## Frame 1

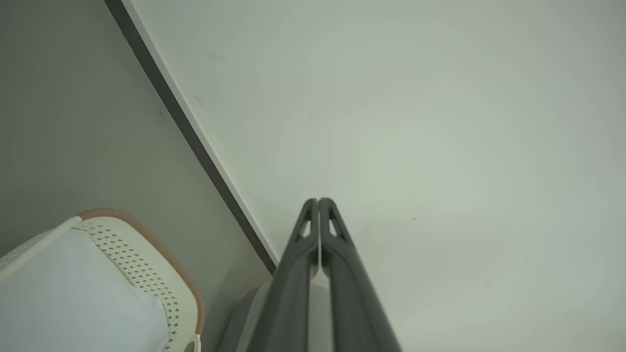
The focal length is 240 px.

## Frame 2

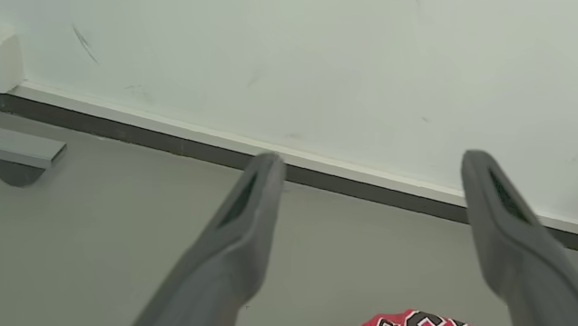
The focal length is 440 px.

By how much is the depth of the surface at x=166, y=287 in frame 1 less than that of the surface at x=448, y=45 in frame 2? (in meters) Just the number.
0.163
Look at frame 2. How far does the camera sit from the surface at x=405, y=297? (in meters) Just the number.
0.681
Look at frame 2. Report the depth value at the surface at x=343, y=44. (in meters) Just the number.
0.641
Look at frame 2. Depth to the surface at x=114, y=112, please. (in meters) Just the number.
0.787
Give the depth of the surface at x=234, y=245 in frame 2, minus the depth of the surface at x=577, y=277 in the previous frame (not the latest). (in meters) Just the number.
-0.742
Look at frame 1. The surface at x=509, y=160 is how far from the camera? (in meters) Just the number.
0.626
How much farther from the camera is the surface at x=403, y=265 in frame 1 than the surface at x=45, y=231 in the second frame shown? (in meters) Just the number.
0.216
